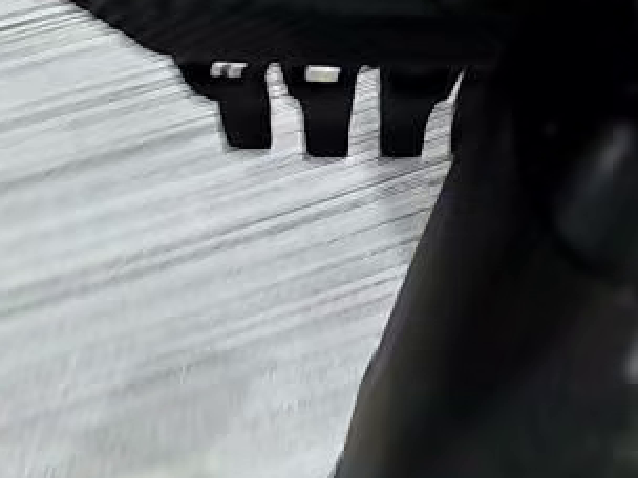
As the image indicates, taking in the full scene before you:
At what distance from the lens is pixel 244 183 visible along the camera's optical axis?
726 mm

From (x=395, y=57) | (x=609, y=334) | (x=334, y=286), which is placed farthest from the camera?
(x=334, y=286)

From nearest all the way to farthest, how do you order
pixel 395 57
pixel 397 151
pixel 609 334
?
pixel 609 334 → pixel 395 57 → pixel 397 151

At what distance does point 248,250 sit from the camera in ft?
2.277

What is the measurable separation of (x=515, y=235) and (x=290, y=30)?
3.4cm

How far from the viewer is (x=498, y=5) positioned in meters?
0.057

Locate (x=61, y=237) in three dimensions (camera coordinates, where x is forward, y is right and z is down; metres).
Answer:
(0.715, -0.273, 0.000)

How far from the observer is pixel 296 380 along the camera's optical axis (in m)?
0.637

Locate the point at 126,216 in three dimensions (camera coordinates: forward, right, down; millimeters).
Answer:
(719, -207, -23)

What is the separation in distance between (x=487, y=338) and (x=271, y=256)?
635 millimetres

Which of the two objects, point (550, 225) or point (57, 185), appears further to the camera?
point (57, 185)

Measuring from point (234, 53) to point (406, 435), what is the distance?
0.164ft

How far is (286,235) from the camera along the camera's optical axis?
698 millimetres

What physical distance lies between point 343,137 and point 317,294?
1.698 ft

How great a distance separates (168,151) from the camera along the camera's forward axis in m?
0.750

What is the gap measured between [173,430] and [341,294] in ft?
0.689

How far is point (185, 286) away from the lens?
0.683 meters

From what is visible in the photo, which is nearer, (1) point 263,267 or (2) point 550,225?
(2) point 550,225

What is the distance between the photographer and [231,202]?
71.8 centimetres

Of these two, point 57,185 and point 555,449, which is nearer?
point 555,449

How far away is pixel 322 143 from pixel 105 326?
563mm

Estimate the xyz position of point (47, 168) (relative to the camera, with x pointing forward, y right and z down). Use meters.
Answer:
(0.751, -0.302, -0.078)

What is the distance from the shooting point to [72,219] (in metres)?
0.722
